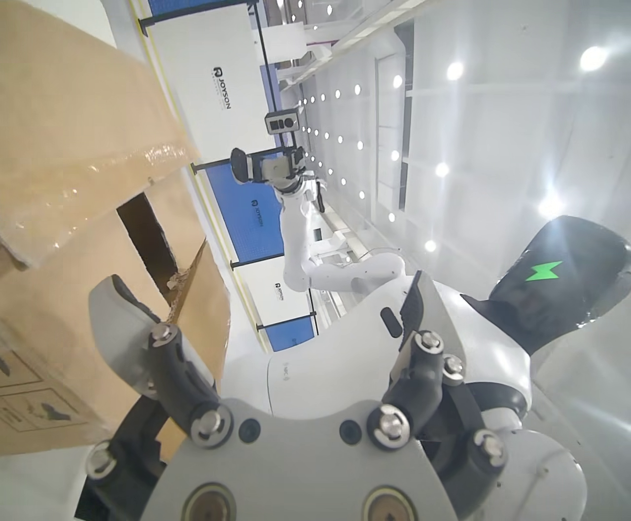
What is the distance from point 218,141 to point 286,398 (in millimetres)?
2969

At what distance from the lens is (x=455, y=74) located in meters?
3.807

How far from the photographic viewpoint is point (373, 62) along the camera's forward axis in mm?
4963

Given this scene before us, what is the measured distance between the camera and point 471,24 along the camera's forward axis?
3.300 meters

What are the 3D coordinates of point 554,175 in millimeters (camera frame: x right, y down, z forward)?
(3617, -1271, 3083)

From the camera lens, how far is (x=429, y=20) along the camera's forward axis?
12.654 feet

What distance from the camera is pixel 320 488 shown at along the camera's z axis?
0.157 feet

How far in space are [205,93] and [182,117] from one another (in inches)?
14.61

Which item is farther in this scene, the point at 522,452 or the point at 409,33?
the point at 409,33

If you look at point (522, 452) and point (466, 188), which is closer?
point (522, 452)

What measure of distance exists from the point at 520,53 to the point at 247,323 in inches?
224.17

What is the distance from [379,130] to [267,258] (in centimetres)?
438.6

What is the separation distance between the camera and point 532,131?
314.6 centimetres

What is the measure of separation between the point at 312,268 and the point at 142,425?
2.195 ft

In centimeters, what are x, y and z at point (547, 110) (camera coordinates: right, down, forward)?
(338.0, -212.4, 289.2)

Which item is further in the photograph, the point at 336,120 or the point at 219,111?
the point at 336,120

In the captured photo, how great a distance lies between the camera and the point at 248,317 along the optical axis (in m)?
4.050

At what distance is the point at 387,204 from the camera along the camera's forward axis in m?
6.136

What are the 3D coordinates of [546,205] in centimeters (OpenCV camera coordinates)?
(367.7, -88.4, 328.5)

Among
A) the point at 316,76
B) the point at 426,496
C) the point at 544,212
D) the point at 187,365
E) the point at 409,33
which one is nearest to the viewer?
the point at 426,496

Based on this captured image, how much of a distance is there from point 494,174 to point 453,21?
2617mm

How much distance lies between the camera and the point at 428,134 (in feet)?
15.236

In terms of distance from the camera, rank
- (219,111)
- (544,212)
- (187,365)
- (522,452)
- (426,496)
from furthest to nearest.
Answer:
1. (544,212)
2. (219,111)
3. (522,452)
4. (187,365)
5. (426,496)
